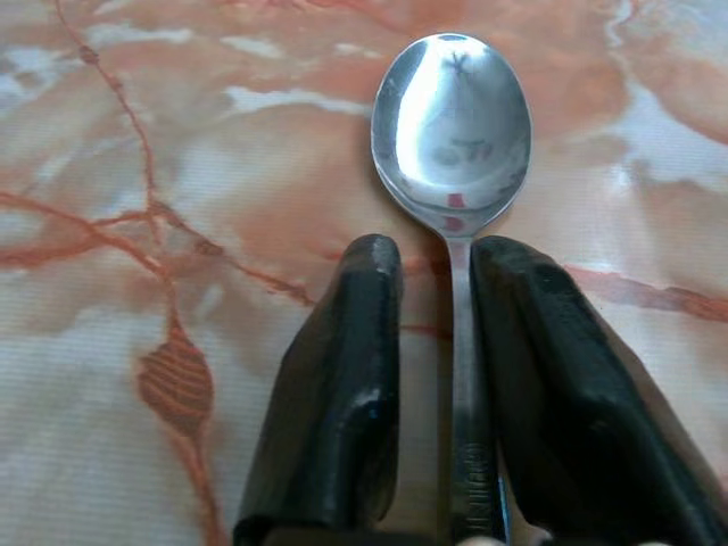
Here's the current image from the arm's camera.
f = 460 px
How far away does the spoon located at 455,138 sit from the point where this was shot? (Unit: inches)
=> 5.2 in
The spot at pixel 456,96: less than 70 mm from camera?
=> No
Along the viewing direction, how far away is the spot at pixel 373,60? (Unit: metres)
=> 0.145 m
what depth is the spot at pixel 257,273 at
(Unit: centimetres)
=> 10.6 cm
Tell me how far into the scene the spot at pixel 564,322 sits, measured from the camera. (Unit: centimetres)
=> 7.4 cm
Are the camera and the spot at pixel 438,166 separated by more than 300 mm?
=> No
